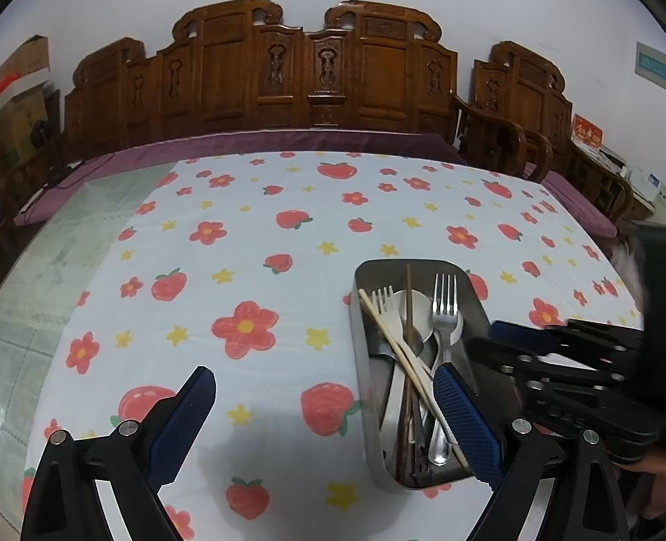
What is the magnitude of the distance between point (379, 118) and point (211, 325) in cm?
117.7

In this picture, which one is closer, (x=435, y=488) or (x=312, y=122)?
(x=435, y=488)

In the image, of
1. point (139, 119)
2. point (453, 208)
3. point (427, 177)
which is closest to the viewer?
point (453, 208)

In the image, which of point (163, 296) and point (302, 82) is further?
point (302, 82)

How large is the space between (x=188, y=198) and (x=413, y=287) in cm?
41.3

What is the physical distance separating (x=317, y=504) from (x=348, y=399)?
9.8 cm

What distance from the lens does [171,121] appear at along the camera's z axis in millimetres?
1062

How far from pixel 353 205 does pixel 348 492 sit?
0.40m

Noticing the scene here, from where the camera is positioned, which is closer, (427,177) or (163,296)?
(163,296)

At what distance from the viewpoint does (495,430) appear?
0.213 ft

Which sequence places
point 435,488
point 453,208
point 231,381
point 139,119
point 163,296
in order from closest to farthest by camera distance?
point 435,488
point 231,381
point 163,296
point 453,208
point 139,119

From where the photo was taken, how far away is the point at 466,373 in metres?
0.25

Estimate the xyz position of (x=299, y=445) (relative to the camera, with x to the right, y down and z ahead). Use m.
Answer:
(-0.027, 0.141, 0.198)

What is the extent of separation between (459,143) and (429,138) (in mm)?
137

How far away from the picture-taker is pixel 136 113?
1.01m

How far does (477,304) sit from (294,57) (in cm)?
124.6

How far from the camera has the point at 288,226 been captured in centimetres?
40.3

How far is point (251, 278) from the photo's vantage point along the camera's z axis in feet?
1.08

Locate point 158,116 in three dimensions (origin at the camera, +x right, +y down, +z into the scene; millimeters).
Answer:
(-828, -765, 1038)

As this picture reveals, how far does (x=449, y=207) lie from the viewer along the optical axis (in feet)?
1.57

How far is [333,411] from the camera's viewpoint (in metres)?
0.22

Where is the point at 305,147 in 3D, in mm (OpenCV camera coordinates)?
(-95, -438, 943)

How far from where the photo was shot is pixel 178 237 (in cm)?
37.9
